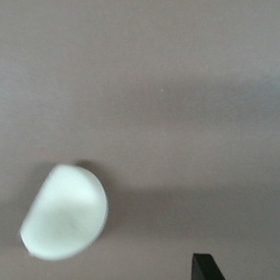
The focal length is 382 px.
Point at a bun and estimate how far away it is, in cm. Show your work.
Position in the image: (65, 211)
Opposite edges: (45, 259), (89, 171)
Apparent size = sqrt((89 - 45)^2 + (259 - 171)^2) = 98 px
Physical size ≈ 6.5 cm
Depth = focal length * physical size / apparent size = 382 * 6.5 / 98 = 25.3 cm
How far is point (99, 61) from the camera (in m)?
0.261
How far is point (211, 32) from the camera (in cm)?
25.8
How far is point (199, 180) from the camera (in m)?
0.268
